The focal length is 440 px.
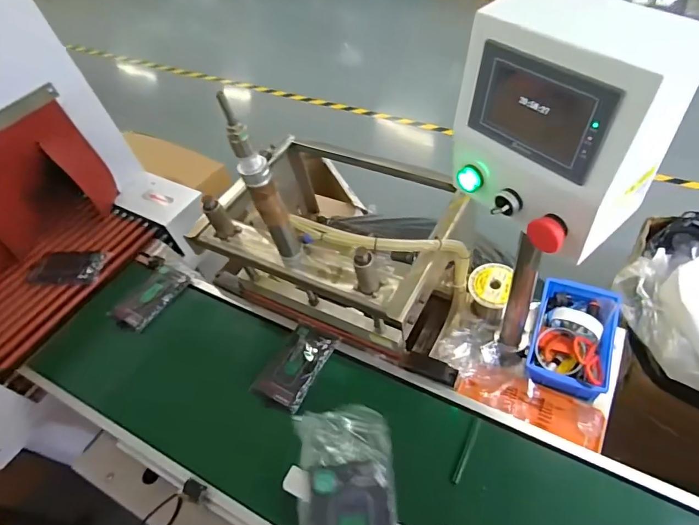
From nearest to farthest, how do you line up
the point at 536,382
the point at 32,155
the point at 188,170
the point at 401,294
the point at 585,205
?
the point at 585,205, the point at 401,294, the point at 536,382, the point at 32,155, the point at 188,170

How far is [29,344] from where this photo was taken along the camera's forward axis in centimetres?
90.9

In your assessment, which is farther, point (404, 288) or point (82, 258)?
point (82, 258)

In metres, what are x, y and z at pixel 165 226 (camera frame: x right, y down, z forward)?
(-0.411, -0.081, 1.041)

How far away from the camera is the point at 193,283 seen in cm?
91.0

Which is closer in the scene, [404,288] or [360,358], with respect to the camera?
[404,288]

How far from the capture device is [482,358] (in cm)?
77.6

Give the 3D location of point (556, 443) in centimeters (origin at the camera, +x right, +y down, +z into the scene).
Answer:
(32.9, 28.7, 66.1)

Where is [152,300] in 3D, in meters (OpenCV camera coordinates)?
(-0.366, 0.072, 0.873)

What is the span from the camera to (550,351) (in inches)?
28.97

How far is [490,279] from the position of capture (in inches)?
31.44

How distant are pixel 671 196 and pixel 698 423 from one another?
125.1 centimetres

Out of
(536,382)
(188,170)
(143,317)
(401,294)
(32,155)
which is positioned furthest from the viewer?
(188,170)

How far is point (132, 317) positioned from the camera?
33.91 inches

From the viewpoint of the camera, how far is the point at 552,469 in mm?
682

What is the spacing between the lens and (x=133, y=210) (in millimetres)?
1116

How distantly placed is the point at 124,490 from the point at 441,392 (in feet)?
1.831

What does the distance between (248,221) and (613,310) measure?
2.119 ft

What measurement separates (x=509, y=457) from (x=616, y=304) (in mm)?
328

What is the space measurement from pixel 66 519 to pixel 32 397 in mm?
548

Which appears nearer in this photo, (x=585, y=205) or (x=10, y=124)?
(x=585, y=205)

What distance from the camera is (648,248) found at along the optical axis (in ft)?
3.240

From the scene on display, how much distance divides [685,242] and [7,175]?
5.196ft
